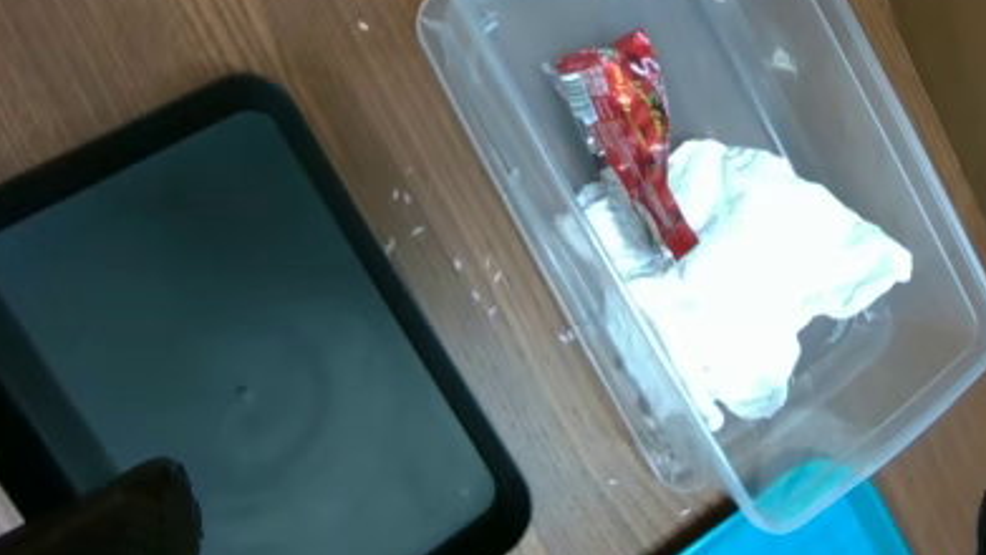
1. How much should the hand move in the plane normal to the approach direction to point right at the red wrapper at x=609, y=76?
Move 0.8cm to the right and 6.4cm down.
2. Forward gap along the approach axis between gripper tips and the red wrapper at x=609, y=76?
That'd be 38.7cm.
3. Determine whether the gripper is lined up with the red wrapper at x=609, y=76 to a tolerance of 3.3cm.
No.
